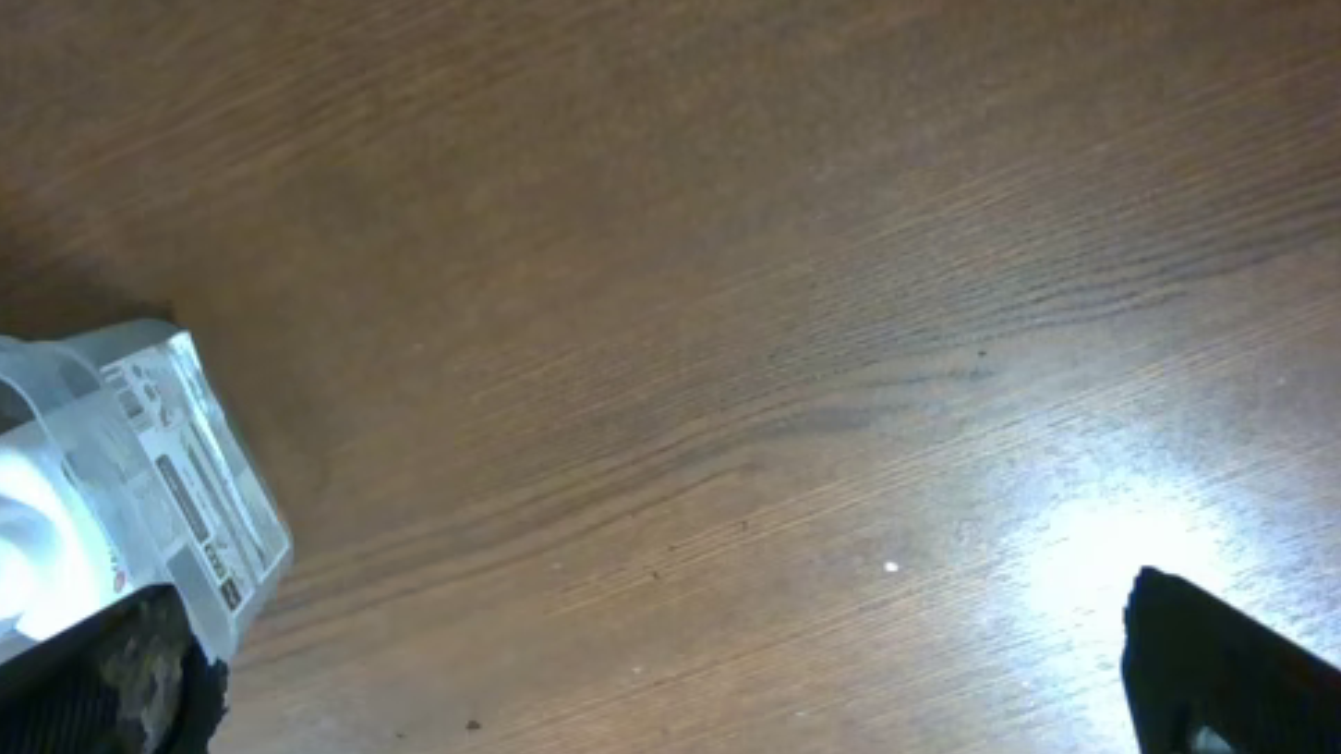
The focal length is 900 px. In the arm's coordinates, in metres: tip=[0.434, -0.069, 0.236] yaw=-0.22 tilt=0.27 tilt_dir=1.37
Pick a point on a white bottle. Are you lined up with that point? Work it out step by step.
White bottle: pixel (18, 572)
Spot straight below the gripper: (630, 294)
Offset right in the image: about -0.167 m
Offset up in the image: about -0.062 m
Image right, in the arm's axes = (cos(yaw), sin(yaw)) = (cos(-0.22), sin(-0.22)) = (0.976, -0.218)
Image up, in the arm's axes = (-sin(yaw), cos(yaw)) = (0.218, 0.976)
Move = offset right * image right + offset up * image up = -0.167 * (0.976, -0.218) + (-0.062) * (0.218, 0.976) = (-0.177, -0.024) m
Goal = tip + move = (0.434, -0.069) + (-0.177, -0.024) = (0.257, -0.093) m
Length of the move = sqrt((-0.177)^2 + (-0.024)^2) = 0.179 m
Lined up (within 0.02 m)? 0.179 >= 0.02, so no
